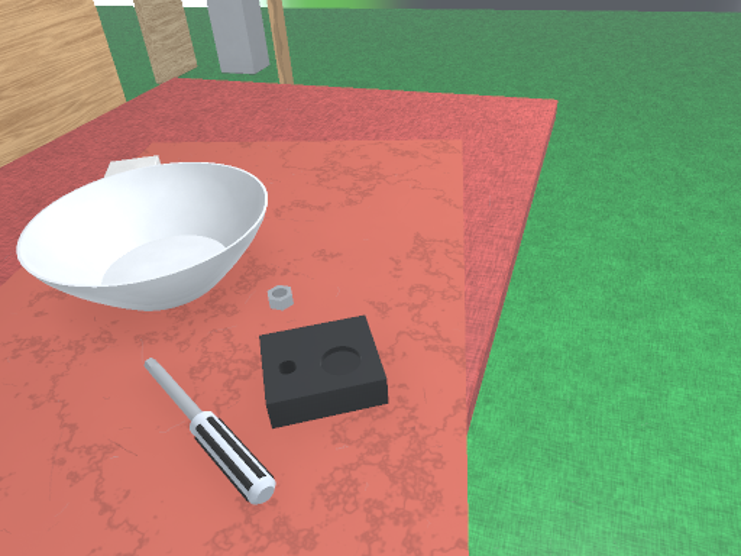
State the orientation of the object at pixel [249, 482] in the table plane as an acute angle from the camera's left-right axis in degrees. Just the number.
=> 47
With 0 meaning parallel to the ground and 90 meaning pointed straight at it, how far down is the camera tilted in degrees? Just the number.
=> 36
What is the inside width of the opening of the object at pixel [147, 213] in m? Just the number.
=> 0.19
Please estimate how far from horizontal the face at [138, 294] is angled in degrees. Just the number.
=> 56
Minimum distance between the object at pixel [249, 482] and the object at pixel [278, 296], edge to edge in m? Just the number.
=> 0.10
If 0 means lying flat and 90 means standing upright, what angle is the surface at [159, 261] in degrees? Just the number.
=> 0
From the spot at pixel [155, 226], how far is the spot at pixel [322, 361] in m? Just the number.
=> 0.26
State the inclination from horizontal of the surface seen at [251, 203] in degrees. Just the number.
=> 55
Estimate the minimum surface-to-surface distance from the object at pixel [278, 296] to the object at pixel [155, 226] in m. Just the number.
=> 0.03
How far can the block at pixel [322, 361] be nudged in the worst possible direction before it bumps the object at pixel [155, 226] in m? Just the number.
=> 0.06
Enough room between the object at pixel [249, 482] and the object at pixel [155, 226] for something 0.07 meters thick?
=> no
